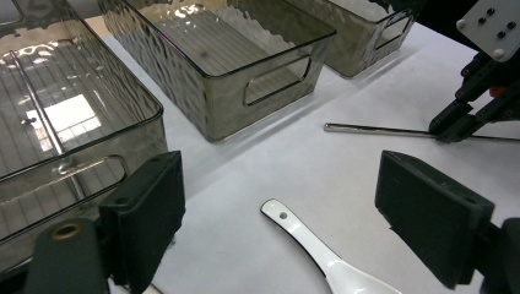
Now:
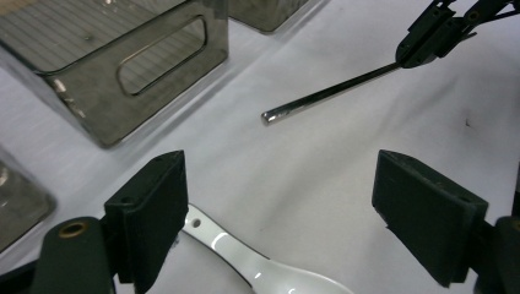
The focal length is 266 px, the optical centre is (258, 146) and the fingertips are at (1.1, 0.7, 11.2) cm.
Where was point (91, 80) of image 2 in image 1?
[229, 87]
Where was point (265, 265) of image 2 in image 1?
[337, 262]
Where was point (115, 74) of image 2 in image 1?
[245, 86]
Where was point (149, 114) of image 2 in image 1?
[248, 122]
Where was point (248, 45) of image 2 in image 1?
[330, 85]
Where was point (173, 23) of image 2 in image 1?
[289, 58]
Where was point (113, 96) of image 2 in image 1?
[235, 102]
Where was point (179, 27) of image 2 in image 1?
[293, 61]
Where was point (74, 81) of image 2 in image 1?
[219, 86]
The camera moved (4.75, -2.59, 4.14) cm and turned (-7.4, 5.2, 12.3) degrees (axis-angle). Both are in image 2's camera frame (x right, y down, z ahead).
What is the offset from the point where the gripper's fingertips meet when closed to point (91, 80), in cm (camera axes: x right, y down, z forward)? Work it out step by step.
In image 1: (229, 87)
Lens distortion: small
Corrected for the turn = (229, 87) rotated by (7.4, -5.2, -12.3) degrees = (186, 59)
Disparity in x = 186 - 91 = 95 px
Pixels from centre = 186 - 258 = -72 px
Depth = (focal length × move right - pixels from centre × move ahead) / disparity = (266 × 4.75 - (-72) × 4.14) / 95 = (1263.5 - (-298.08)) / 95 = 1561.58 / 95 = 16.4 cm
Right of the camera = (x - centre x) × depth / focal length = (91 - 258) × 16.4 / 266 = -10.3 cm
Down from the camera = (y - centre y) × depth / focal length = (80 - 146) × 16.4 / 266 = -4.1 cm
Offset = (right, down, depth) - fingertips = (-10.3, -4.1, 16.4) - (1.1, 0.7, 11.2) = (-11.4, -4.8, 5.2) cm
Would closing now pinch that exact spot? no
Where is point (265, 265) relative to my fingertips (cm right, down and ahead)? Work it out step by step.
In image 1: (337, 262)
Lens distortion: small
Corrected for the turn = (337, 262) rotated by (7.4, -5.2, -12.3) degrees = (326, 206)
Disparity in x = 326 - 265 = 61 px
Pixels from centre = 326 - 258 = 68 px
Depth = (focal length × move right - pixels from centre × move ahead) / disparity = (266 × 4.75 - 68 × 4.14) / 61 = (1263.5 - 281.52) / 61 = 981.98 / 61 = 16.1 cm
Right of the camera = (x - centre x) × depth / focal length = (265 - 258) × 16.1 / 266 = 0.4 cm
Down from the camera = (y - centre y) × depth / focal length = (265 - 146) × 16.1 / 266 = 7.2 cm
Offset = (right, down, depth) - fingertips = (0.4, 7.2, 16.1) - (1.1, 0.7, 11.2) = (-0.7, 6.5, 4.9) cm
Would closing now pinch that exact spot? no
